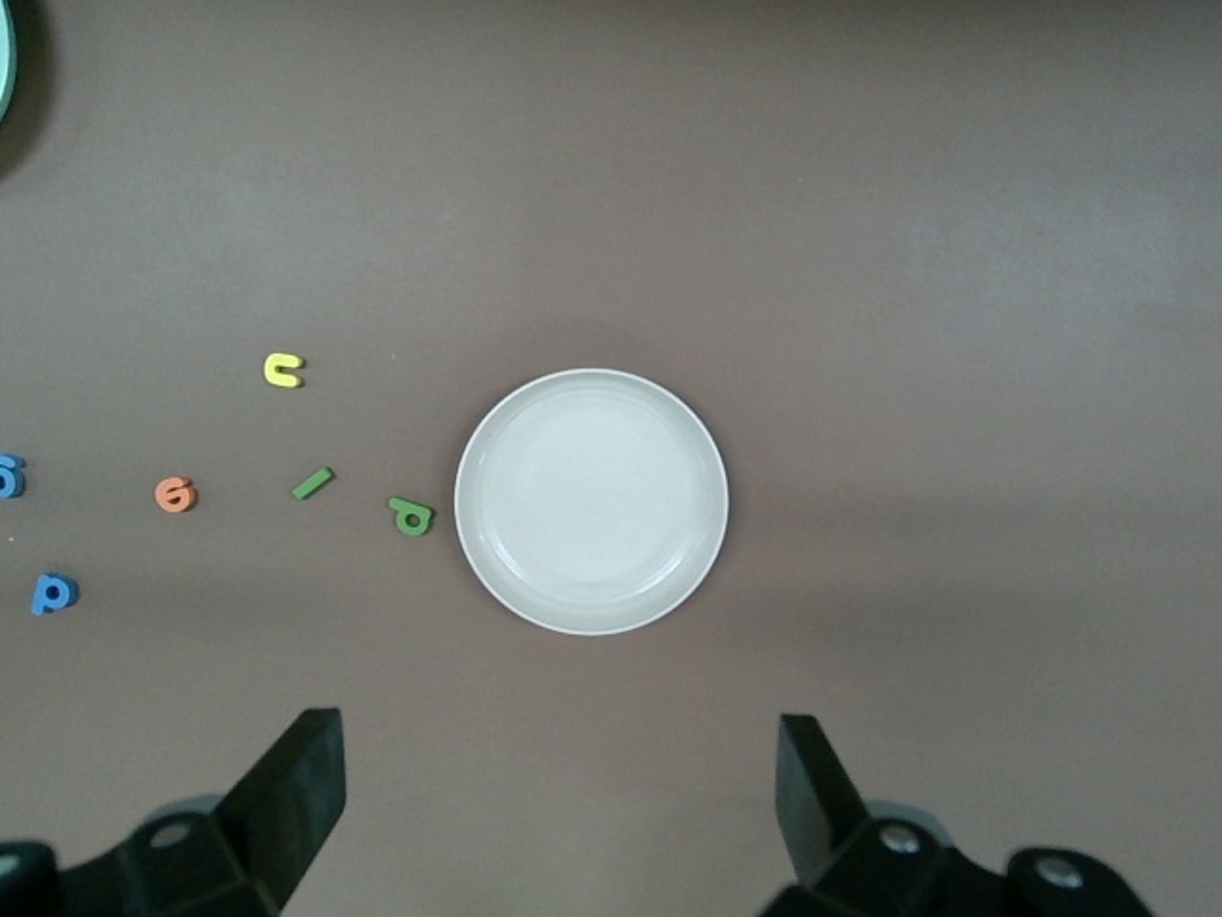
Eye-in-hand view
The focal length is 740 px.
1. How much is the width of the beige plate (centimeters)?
20.2
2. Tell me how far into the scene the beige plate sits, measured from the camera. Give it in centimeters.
55.8
